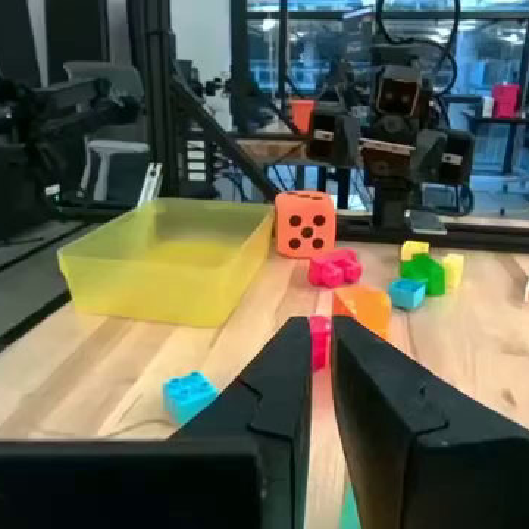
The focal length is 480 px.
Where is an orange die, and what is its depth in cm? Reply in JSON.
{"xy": [304, 206], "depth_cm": 65.5}
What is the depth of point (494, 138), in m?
3.995
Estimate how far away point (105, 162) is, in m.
1.933
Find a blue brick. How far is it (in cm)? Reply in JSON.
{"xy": [190, 391], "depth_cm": 35.9}
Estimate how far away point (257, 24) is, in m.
3.811
